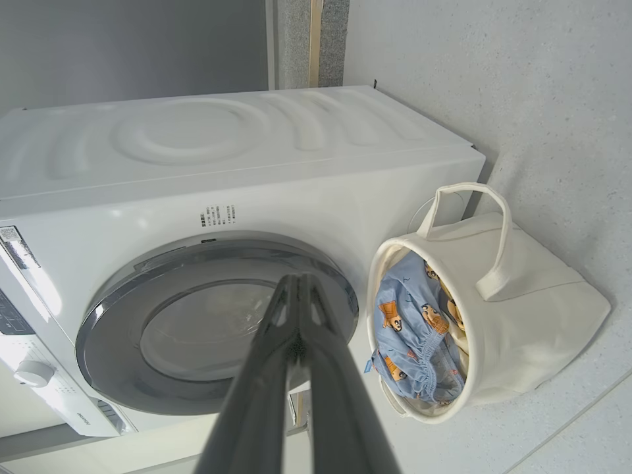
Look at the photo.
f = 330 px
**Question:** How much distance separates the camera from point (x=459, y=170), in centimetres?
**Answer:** 54cm

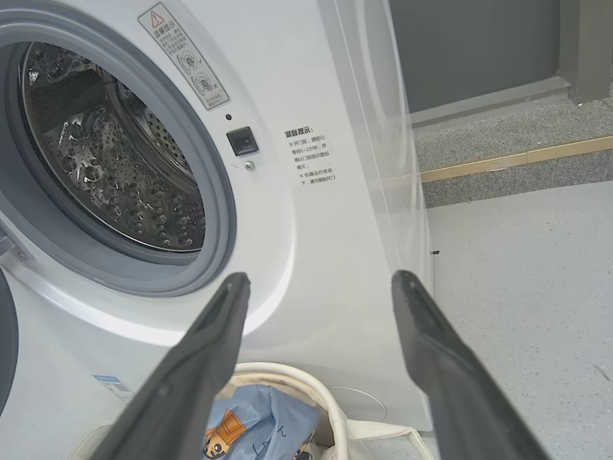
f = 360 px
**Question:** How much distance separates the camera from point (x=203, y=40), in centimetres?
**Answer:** 27cm

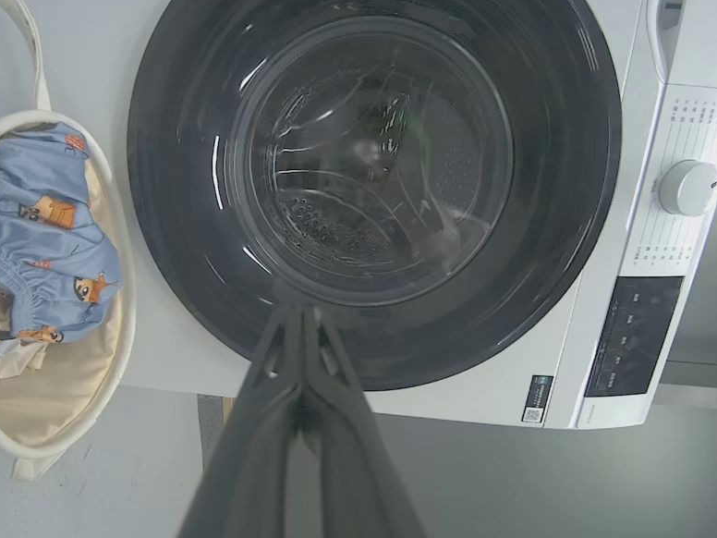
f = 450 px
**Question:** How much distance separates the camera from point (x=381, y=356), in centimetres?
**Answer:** 51cm

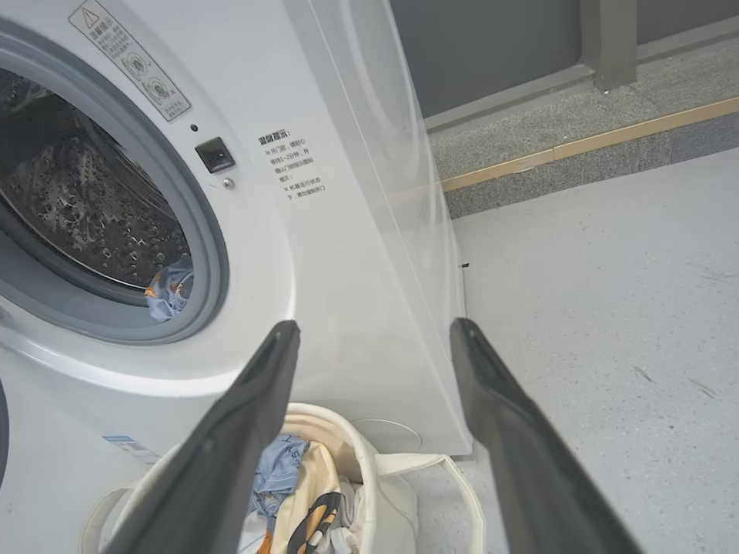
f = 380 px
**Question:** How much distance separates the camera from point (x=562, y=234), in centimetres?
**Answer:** 81cm

